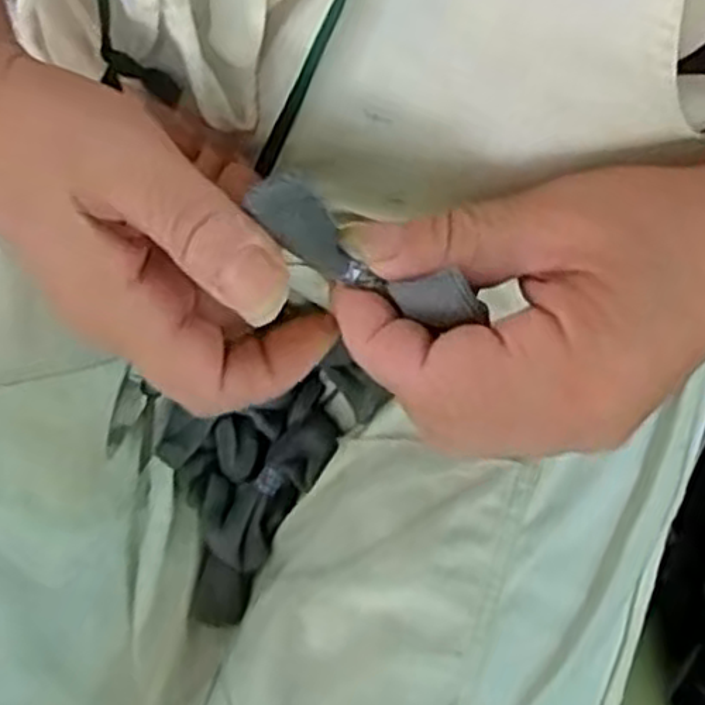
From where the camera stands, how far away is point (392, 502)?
1.215ft

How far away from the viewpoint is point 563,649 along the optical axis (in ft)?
1.134

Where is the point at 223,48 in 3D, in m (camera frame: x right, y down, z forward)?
(-0.038, -0.089, 0.263)

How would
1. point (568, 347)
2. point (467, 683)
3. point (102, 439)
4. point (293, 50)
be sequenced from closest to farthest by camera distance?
1. point (568, 347)
2. point (293, 50)
3. point (467, 683)
4. point (102, 439)

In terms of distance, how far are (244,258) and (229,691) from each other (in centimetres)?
19.1

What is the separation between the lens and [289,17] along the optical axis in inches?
9.71

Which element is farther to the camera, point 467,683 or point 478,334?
point 467,683

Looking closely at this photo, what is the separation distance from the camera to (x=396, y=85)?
0.253 m

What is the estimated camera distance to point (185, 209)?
0.785ft

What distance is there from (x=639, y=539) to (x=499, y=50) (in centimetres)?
21.4

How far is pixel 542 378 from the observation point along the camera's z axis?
230 millimetres

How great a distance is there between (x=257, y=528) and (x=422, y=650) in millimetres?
98

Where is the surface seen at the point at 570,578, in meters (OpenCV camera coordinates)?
(0.081, 0.083, 0.352)

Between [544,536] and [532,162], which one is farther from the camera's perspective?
[544,536]

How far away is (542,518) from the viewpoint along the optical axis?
0.352 m

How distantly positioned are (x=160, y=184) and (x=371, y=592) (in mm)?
180

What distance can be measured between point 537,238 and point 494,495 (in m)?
0.138

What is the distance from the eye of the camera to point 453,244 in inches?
9.84

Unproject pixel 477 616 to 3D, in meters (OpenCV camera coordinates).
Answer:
(0.045, 0.093, 0.341)

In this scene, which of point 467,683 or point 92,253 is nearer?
point 92,253

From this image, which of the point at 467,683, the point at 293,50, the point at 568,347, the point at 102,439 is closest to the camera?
the point at 568,347

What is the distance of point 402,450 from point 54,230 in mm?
180

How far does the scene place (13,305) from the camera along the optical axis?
355 mm
